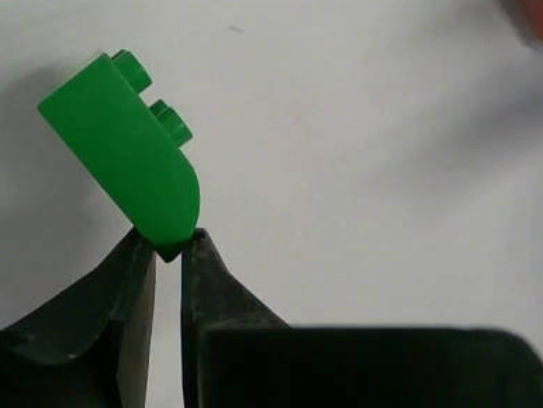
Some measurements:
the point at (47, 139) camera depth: 177mm
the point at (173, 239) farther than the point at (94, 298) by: 40mm
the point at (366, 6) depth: 235mm
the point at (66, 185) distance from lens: 186mm
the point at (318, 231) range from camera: 263mm
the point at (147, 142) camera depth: 122mm
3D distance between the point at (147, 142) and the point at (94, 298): 44mm
